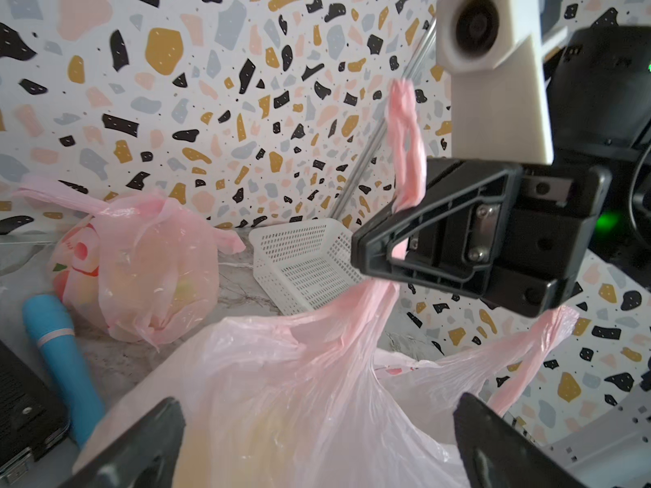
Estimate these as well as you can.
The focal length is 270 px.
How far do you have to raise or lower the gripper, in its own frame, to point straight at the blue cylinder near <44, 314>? 13.6 cm down.
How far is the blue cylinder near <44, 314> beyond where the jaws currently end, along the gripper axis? 22.1 cm.
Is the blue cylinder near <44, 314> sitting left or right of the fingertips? Left.
